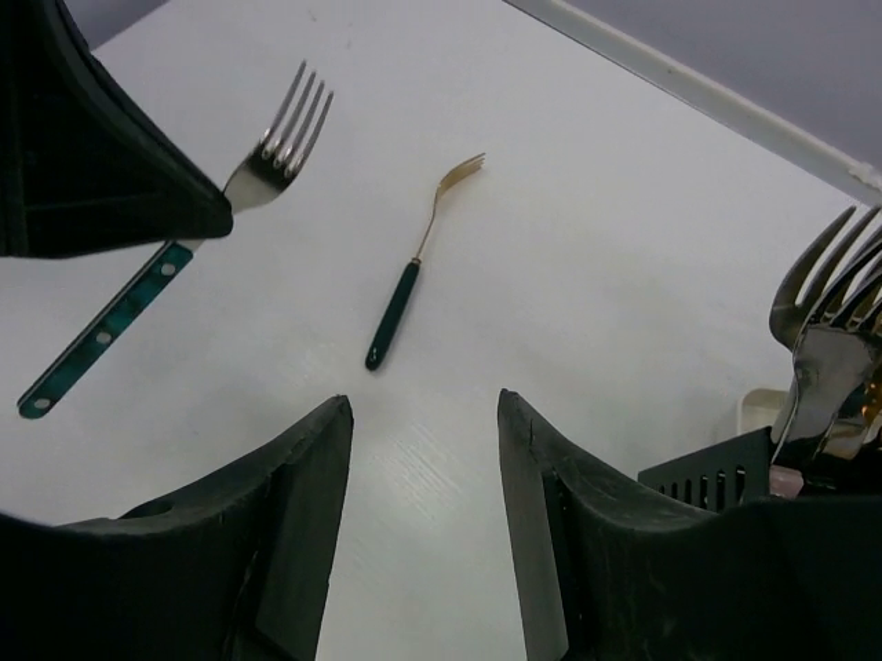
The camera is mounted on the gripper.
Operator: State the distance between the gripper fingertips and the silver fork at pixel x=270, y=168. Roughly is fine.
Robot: 6 inches
